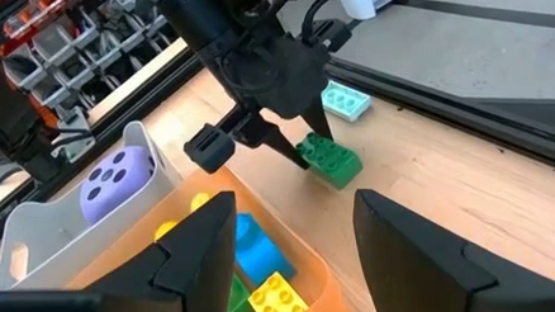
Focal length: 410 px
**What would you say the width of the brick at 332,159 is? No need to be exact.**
3 cm.

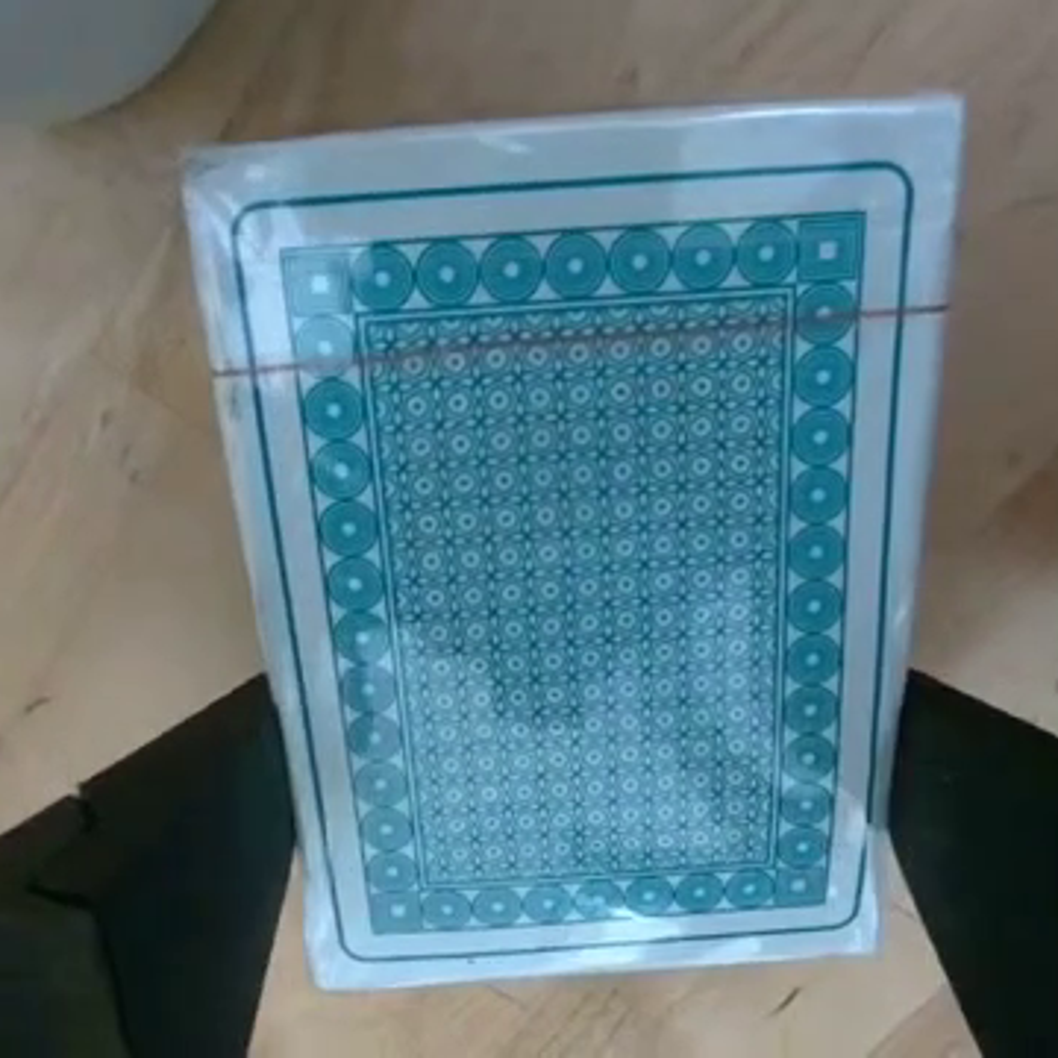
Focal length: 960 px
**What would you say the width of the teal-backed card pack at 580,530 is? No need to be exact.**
6 cm.

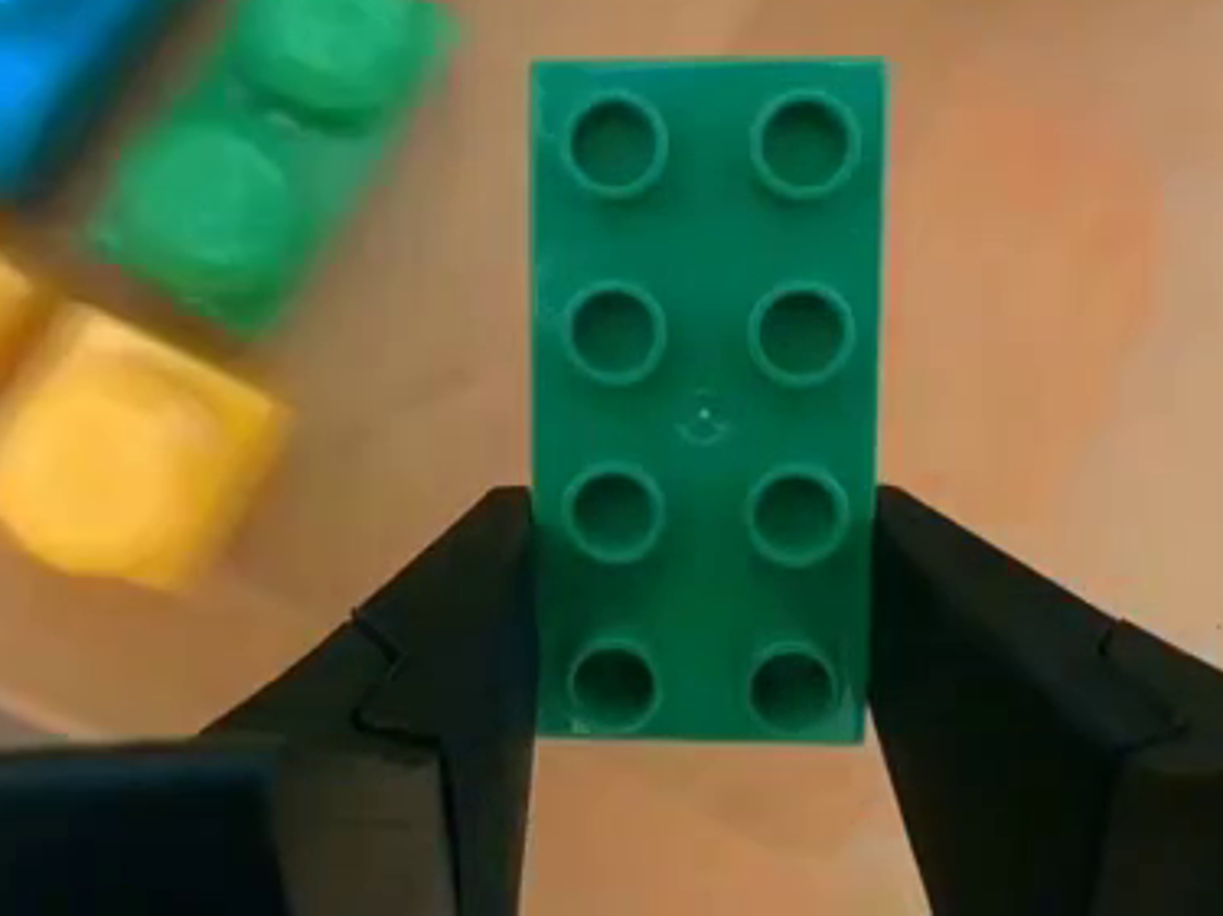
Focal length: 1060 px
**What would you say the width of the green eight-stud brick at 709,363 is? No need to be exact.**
3 cm.

